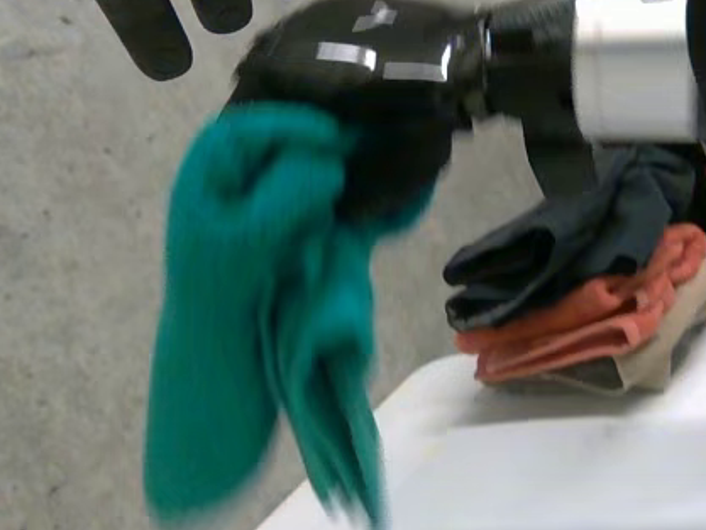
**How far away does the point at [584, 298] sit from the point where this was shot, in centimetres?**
Approx. 57.9cm

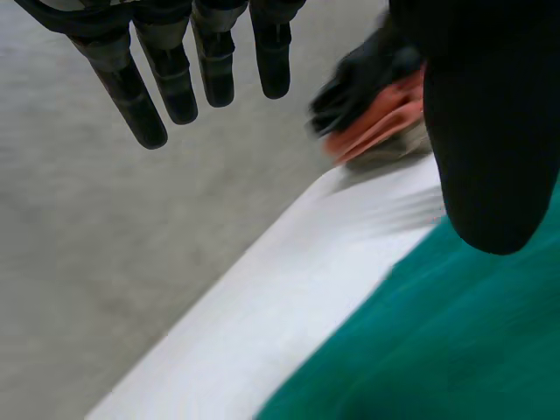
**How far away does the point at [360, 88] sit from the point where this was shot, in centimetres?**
Approx. 52.9cm

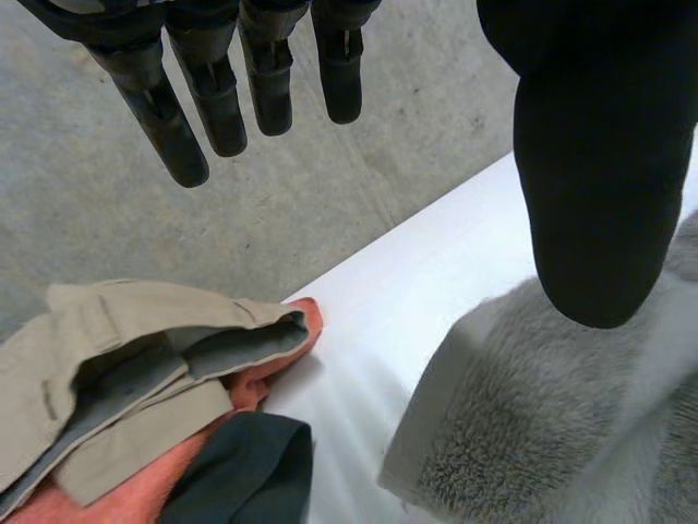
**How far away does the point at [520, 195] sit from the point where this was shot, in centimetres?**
Approx. 54.0cm

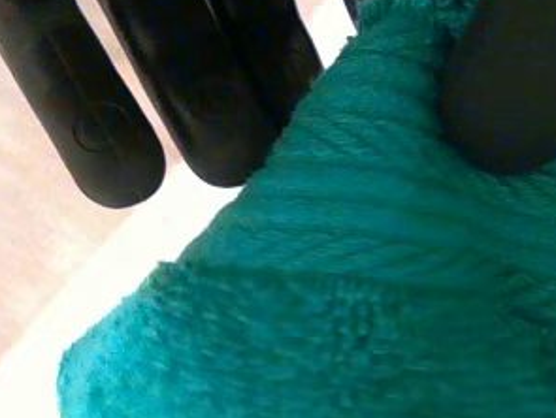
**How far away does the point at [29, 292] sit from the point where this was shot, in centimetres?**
Approx. 60.5cm

